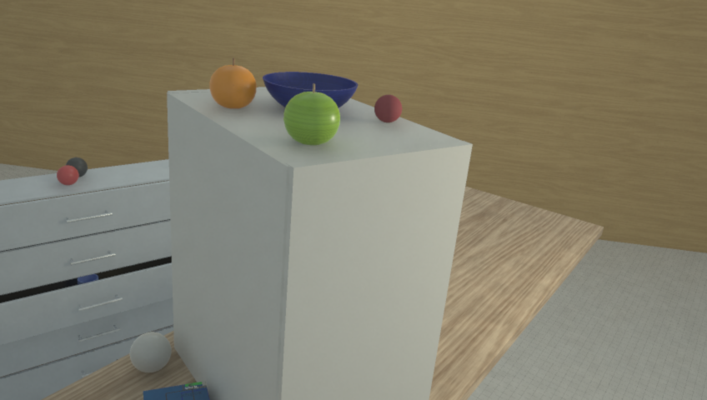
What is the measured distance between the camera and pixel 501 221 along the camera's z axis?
1767 millimetres

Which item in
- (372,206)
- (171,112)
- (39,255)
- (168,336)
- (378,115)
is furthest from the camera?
(39,255)

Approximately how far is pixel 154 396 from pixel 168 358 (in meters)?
0.11

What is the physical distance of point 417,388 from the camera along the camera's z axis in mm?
890

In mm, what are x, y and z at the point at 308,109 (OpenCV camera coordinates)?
(-51, -102, 660)

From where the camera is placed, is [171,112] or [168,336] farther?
[168,336]

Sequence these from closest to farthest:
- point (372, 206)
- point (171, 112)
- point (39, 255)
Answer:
point (372, 206) < point (171, 112) < point (39, 255)

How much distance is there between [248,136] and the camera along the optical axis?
709 millimetres

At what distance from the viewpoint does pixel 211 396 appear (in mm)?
931

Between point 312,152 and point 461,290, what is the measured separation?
2.584ft

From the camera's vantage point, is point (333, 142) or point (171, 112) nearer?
point (333, 142)

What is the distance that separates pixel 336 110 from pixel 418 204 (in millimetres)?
165

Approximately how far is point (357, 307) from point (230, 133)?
0.892ft

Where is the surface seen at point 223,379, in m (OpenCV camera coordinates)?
(-0.196, 0.270, 0.875)

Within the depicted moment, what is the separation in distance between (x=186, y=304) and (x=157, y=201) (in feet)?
3.96

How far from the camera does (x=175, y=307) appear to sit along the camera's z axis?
1018mm

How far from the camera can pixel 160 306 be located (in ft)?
7.35

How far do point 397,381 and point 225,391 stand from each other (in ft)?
0.84

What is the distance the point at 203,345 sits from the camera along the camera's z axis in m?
0.93

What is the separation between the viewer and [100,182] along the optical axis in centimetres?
199.6

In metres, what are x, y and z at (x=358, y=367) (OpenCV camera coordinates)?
(0.007, 0.227, 0.790)

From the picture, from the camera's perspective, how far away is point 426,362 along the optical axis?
2.886 ft

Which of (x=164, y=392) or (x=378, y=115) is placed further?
(x=164, y=392)
